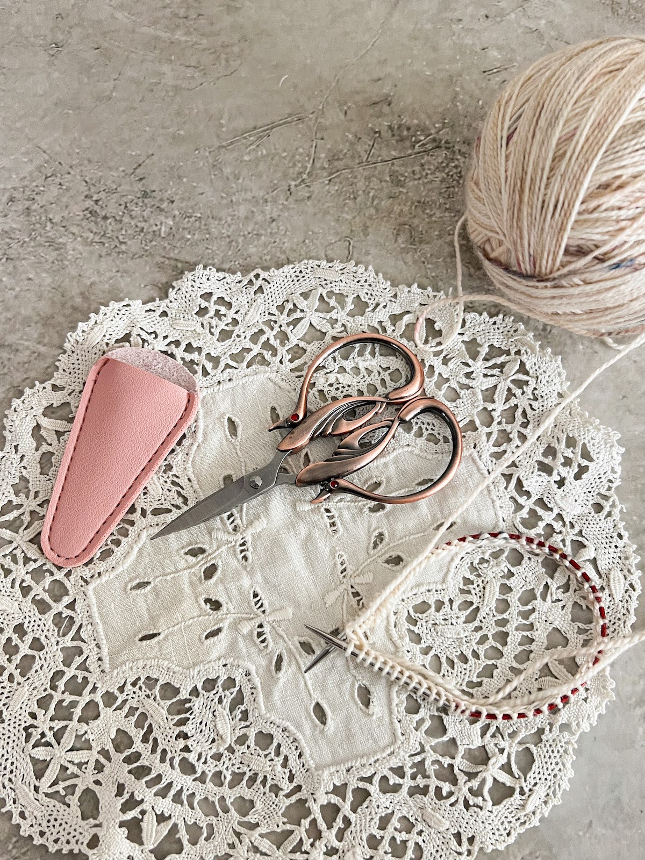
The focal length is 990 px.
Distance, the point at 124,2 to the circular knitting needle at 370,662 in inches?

Approximately 10.5 in.

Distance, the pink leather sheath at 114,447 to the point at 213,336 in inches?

Approximately 2.1 in.

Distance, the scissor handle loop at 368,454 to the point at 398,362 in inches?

Approximately 1.7 in.

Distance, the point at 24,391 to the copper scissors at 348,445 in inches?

Approximately 4.8 in.

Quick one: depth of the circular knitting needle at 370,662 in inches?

Approximately 13.3 in.

